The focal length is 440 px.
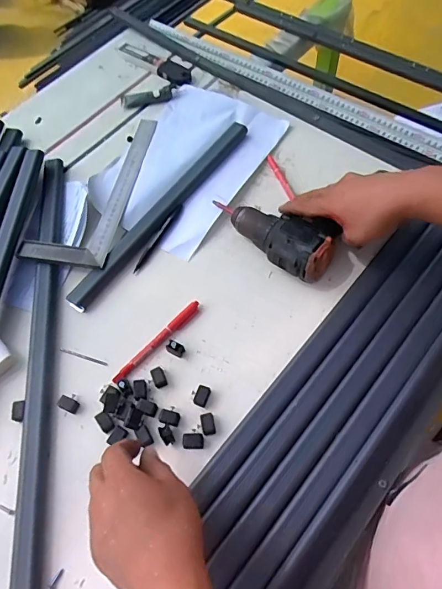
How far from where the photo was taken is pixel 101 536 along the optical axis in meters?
0.337

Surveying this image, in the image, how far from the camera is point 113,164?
0.677 meters

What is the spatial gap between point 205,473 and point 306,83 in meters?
0.691

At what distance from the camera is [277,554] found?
430 mm

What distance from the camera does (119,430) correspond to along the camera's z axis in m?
0.491

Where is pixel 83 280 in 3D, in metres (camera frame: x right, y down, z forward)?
(-0.180, -0.018, 0.574)

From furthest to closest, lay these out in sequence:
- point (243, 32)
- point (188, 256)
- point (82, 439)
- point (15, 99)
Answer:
point (15, 99)
point (243, 32)
point (188, 256)
point (82, 439)

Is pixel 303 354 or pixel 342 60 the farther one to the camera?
pixel 342 60

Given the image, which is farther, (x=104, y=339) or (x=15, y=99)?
(x=15, y=99)

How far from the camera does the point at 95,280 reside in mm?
578

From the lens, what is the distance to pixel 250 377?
520 mm

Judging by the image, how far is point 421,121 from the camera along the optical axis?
731 millimetres

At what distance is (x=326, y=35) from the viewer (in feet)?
2.747

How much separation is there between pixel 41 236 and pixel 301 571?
512mm

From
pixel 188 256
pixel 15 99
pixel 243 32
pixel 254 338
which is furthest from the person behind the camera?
pixel 15 99

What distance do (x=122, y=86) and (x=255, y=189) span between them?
32.3 cm

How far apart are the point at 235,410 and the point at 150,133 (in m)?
0.471

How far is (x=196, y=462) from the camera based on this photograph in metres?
0.472

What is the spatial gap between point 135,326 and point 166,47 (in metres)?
0.521

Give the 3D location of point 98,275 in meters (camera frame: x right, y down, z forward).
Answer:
(-0.162, -0.025, 0.580)

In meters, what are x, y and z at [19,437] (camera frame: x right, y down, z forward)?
(-0.227, 0.161, 0.494)

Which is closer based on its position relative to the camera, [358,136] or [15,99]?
[358,136]

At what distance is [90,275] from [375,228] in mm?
358
